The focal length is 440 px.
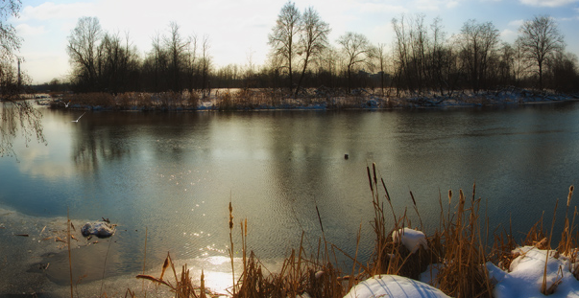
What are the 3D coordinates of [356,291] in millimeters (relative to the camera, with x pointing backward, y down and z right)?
(-3049, 970, 454)

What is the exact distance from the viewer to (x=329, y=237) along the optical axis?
608cm

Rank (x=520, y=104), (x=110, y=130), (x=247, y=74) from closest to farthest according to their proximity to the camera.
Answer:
(x=110, y=130) → (x=520, y=104) → (x=247, y=74)

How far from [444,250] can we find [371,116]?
74.0 feet

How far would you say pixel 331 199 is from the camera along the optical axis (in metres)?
8.04

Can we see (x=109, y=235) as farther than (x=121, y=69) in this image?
No

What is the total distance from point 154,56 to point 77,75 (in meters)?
8.99

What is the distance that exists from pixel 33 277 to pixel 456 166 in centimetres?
924

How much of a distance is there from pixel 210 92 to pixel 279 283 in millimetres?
40928

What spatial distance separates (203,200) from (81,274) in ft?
10.4

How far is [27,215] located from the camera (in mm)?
7201

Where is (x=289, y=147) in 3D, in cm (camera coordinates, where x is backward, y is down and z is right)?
(-1447, -8, -1)

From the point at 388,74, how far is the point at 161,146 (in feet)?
135

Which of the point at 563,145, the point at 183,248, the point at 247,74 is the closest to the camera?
the point at 183,248

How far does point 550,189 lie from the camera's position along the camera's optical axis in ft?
28.5

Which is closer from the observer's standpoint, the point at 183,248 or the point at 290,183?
the point at 183,248

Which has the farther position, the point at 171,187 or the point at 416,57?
the point at 416,57

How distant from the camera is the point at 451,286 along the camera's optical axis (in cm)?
359

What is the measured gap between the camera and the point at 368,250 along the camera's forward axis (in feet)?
18.4

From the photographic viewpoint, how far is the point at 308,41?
4268 cm

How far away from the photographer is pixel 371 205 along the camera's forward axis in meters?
7.61

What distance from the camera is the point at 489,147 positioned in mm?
13902

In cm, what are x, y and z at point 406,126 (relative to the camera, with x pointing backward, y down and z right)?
(-2043, -109, 541)
